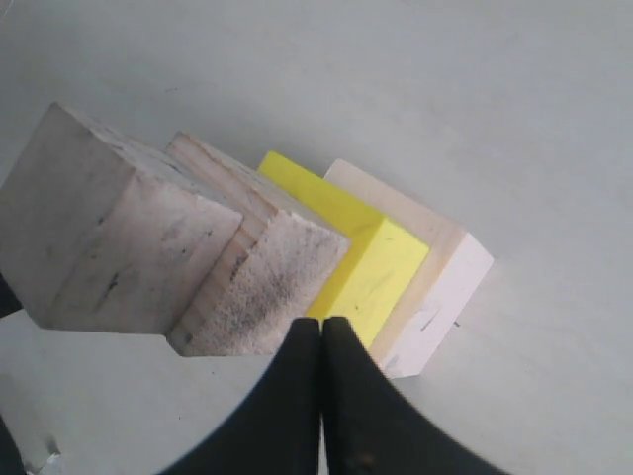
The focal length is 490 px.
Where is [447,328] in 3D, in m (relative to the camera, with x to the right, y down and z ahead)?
(0.077, 0.064, 0.282)

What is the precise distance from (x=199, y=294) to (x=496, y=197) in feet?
0.696

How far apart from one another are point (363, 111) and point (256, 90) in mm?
100

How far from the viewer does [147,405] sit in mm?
381

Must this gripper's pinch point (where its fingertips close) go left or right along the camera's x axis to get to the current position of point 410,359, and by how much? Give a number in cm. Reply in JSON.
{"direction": "right", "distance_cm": 4.9}

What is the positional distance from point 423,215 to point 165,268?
0.454 ft

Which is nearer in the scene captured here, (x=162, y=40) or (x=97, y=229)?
(x=97, y=229)

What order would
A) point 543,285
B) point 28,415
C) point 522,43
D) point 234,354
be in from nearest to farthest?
1. point 234,354
2. point 543,285
3. point 522,43
4. point 28,415

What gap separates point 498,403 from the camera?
10.51 inches

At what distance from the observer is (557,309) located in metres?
0.263

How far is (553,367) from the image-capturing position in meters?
0.259

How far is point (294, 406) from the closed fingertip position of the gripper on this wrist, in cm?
4.2

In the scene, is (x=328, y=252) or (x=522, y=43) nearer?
(x=328, y=252)

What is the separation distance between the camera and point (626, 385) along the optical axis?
24.2cm

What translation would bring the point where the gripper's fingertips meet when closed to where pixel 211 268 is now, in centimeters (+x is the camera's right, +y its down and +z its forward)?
(-3.0, -2.0, 1.3)

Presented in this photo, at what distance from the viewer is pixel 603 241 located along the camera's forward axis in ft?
0.853

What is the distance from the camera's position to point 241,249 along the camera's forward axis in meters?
0.131

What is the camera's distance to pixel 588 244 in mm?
263

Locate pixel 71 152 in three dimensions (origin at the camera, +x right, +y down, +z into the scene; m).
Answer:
(-0.055, -0.015, 0.110)

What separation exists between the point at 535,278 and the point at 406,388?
3.86 inches

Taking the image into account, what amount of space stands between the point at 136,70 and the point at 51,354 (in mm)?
276

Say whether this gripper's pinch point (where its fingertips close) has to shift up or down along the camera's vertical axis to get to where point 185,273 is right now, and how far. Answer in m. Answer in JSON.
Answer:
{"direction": "up", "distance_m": 0.019}

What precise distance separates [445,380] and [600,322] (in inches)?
3.43

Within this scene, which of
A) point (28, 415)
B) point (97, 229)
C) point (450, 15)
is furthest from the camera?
point (28, 415)

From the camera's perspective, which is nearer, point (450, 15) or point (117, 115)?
point (450, 15)

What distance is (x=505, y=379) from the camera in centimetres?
26.8

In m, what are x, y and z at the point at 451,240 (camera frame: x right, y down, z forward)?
(0.061, 0.010, 0.218)
